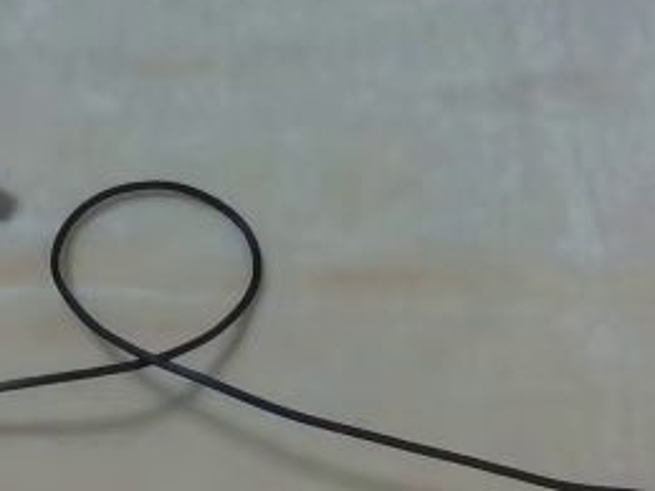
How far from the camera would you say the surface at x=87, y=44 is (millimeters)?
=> Looks like 479 millimeters.
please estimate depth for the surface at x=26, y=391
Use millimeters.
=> It's about 402 millimeters away.
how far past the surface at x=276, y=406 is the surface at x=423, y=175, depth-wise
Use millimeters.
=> Roughly 65 millimeters.
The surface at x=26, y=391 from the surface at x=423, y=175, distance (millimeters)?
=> Close to 138 millimeters.
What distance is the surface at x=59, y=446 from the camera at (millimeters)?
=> Estimated at 394 millimeters.
